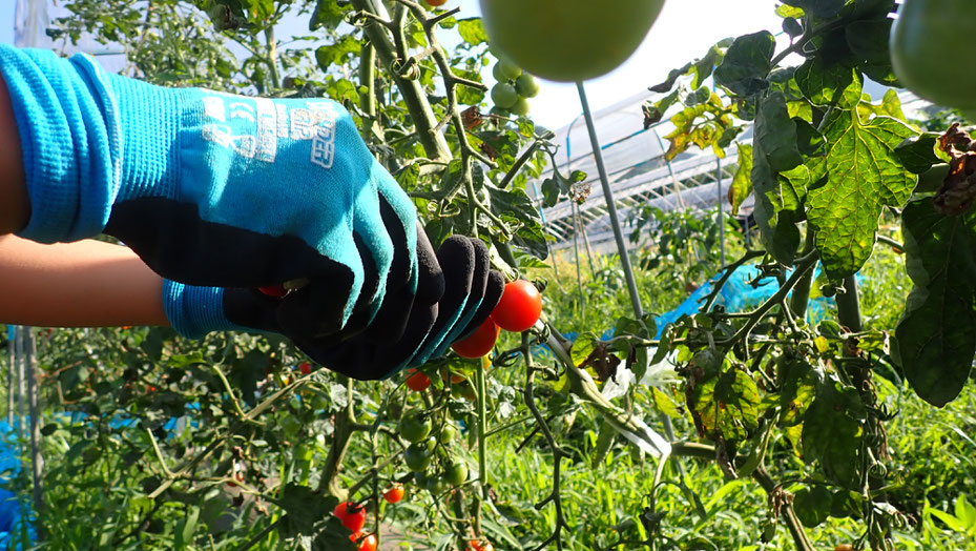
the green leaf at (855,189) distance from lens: 48 cm
